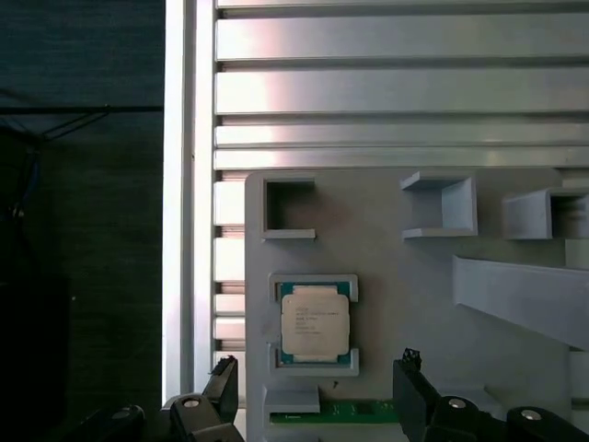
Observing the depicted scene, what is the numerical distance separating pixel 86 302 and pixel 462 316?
1.16 metres

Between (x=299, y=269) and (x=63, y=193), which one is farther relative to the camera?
(x=63, y=193)

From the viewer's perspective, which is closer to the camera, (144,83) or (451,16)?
(451,16)

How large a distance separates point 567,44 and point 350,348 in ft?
0.85

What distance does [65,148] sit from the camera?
1142mm

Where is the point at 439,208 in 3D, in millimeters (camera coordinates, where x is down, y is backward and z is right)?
(-12, -248, 99)

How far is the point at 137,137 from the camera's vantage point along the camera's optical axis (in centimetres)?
112.9

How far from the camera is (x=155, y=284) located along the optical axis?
1.10m

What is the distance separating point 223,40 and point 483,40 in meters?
0.19

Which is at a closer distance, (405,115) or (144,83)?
(405,115)

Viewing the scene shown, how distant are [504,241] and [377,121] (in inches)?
4.74

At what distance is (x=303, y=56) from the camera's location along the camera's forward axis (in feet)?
0.86

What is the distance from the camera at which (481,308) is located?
8.37 inches

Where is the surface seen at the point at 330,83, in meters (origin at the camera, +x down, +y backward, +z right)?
(-0.102, -0.260, 0.027)

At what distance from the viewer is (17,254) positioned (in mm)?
1107

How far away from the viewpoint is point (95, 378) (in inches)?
43.30

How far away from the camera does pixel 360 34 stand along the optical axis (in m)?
0.26

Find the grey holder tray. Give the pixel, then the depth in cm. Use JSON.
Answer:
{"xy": [405, 277], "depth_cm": 24.7}
